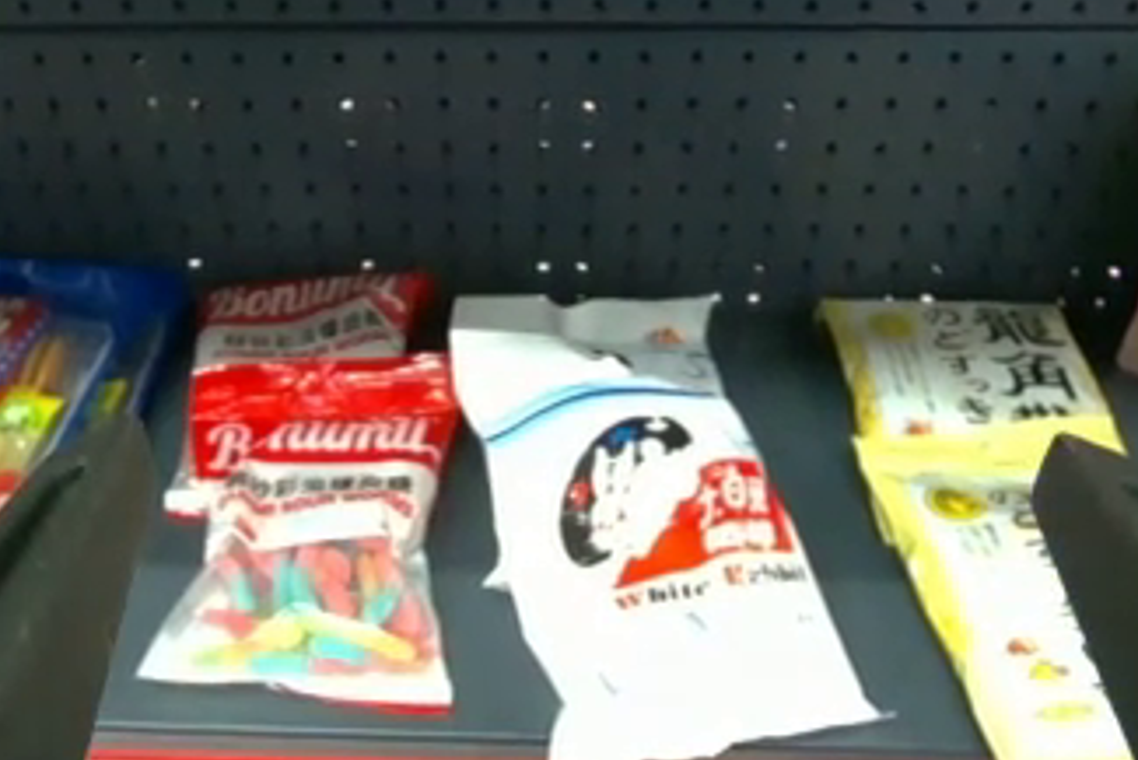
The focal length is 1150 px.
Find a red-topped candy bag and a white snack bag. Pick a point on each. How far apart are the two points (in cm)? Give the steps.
Red-topped candy bag: pixel (302, 618), depth ~ 44.6 cm
White snack bag: pixel (677, 632), depth ~ 42.2 cm
Offset in the image plane ~ 14.2 cm
Depth offset = 44.6 - 42.2 = 2.4 cm
Straight-line distance = sqrt(offset in the image plane**2 + depth offset**2) = sqrt(14.2**2 + 2.4**2) = 14.4 cm
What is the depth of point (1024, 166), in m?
0.544
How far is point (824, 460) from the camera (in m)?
0.531
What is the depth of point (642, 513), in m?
0.451
